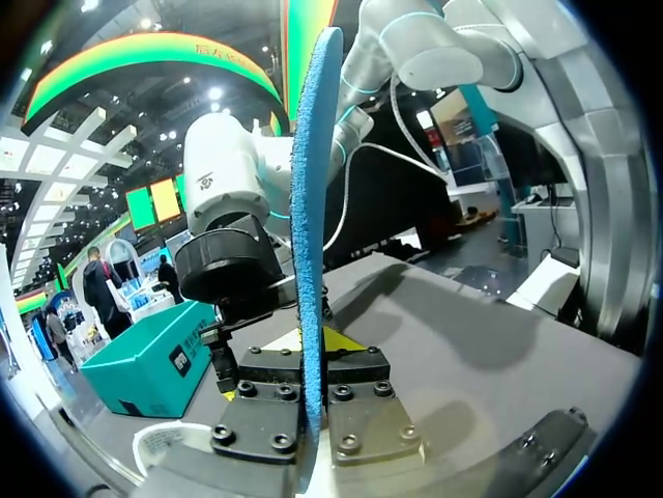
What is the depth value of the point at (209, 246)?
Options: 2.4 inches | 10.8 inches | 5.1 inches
5.1 inches

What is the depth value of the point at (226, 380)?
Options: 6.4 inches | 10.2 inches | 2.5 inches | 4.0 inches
6.4 inches

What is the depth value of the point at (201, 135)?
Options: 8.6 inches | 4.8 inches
8.6 inches

